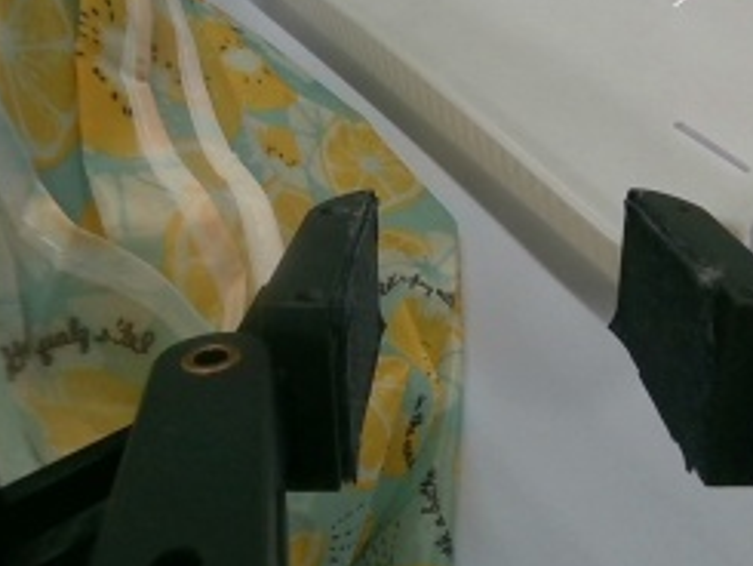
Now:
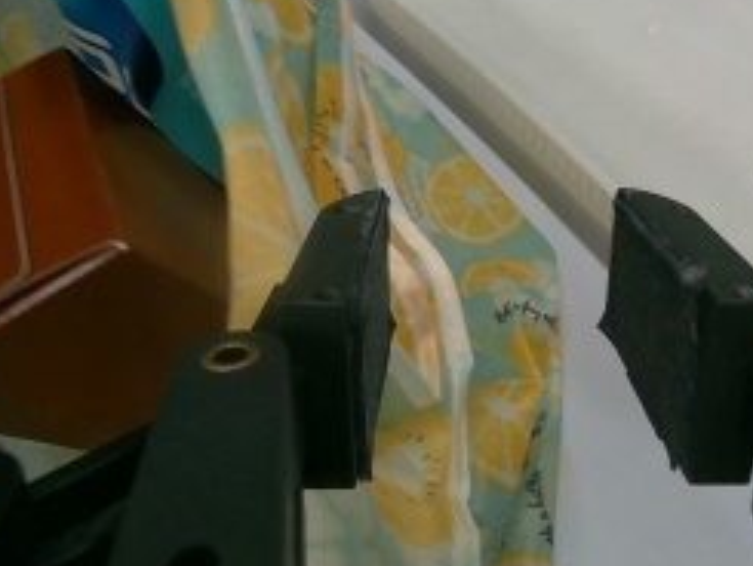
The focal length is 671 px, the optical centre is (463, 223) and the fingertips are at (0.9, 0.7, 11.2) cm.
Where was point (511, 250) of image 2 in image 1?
[405, 221]
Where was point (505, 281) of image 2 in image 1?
[393, 253]
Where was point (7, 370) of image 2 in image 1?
out of view
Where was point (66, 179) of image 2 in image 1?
out of view
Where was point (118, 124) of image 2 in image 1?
out of view
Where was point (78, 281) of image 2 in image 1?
out of view
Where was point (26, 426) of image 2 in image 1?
out of view
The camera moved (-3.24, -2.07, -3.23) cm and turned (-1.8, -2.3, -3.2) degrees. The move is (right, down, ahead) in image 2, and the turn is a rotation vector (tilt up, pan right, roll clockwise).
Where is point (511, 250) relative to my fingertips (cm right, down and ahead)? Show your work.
Same point in image 1: (405, 221)
Lens distortion: small
Without the rotation = (405, 221) rotated by (1.8, 2.3, 3.2) degrees = (433, 197)
Disparity in x = 433 - 511 = -78 px
Pixels from centre = 433 - 463 = -30 px
Depth = (focal length * move right - pixels from centre * move ahead) / disparity = (671 * (-3.24) - (-30) * (-3.23)) / (-78) = (-2174.04 - 96.9) / (-78) = -2270.94 / (-78) = 29.1 cm
Right of the camera = (x - centre x) * depth / focal length = (511 - 463) * 29.1 / 671 = 2.1 cm
Down from the camera = (y - centre y) * depth / focal length = (250 - 223) * 29.1 / 671 = 1.2 cm
Offset = (right, down, depth) - fingertips = (2.1, 1.2, 29.1) - (0.9, 0.7, 11.2) = (1.2, 0.5, 17.9) cm
Between the fingers? no
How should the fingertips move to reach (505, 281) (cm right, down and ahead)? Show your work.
Same point in image 1: (393, 253)
Lens distortion: small
Without the rotation = (393, 253) rotated by (1.8, 2.3, 3.2) degrees = (419, 229)
Disparity in x = 419 - 505 = -86 px
Pixels from centre = 419 - 463 = -44 px
Depth = (focal length * move right - pixels from centre * move ahead) / disparity = (671 * (-3.24) - (-44) * (-3.23)) / (-86) = (-2174.04 - 142.12) / (-86) = -2316.16 / (-86) = 26.9 cm
Right of the camera = (x - centre x) * depth / focal length = (505 - 463) * 26.9 / 671 = 1.7 cm
Down from the camera = (y - centre y) * depth / focal length = (281 - 223) * 26.9 / 671 = 2.3 cm
Offset = (right, down, depth) - fingertips = (1.7, 2.3, 26.9) - (0.9, 0.7, 11.2) = (0.8, 1.6, 15.7) cm
Between the fingers? no
